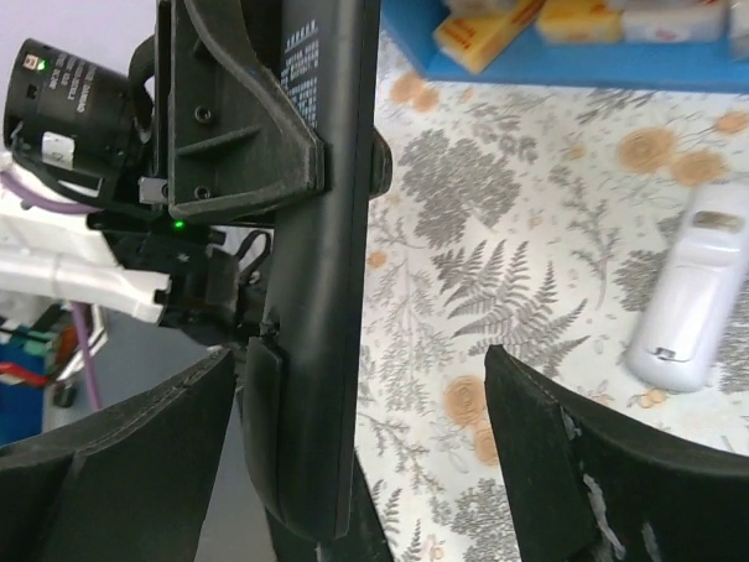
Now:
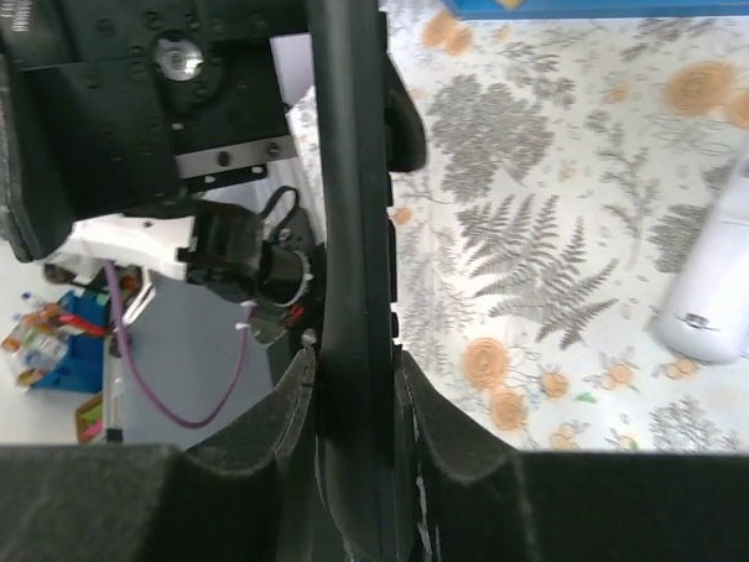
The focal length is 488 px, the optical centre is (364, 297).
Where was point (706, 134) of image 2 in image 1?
[656, 189]
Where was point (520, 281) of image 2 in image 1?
[497, 321]
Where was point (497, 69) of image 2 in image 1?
[463, 126]
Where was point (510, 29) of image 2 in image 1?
[474, 91]
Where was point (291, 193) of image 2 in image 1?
[263, 237]
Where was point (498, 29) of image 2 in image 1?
[463, 90]
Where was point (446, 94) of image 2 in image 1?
[416, 147]
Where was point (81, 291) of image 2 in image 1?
[6, 338]
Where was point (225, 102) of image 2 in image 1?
moved
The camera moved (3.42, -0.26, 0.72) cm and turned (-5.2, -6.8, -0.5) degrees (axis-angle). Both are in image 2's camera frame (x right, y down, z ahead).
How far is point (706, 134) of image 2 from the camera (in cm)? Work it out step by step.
Same point in image 1: (656, 189)
Lens distortion: small
Corrected for the turn = (656, 189) rotated by (5.2, 6.8, 0.5) degrees = (752, 133)
Shift in x = 752 - 706 = 46 px
Pixels from centre = 752 - 364 = 388 px
Depth = (focal length * move right - pixels from centre * move ahead) / shift = (488 * 3.42 - 388 * 0.72) / 46 = (1668.96 - 279.36) / 46 = 1389.6 / 46 = 30.2 cm
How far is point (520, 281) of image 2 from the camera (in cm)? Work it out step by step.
Same point in image 1: (497, 321)
Lens distortion: small
Corrected for the turn = (497, 321) rotated by (5.2, 6.8, 0.5) degrees = (562, 278)
Shift in x = 562 - 520 = 42 px
Pixels from centre = 562 - 364 = 198 px
Depth = (focal length * move right - pixels from centre * move ahead) / shift = (488 * 3.42 - 198 * 0.72) / 42 = (1668.96 - 142.56) / 42 = 1526.4 / 42 = 36.3 cm
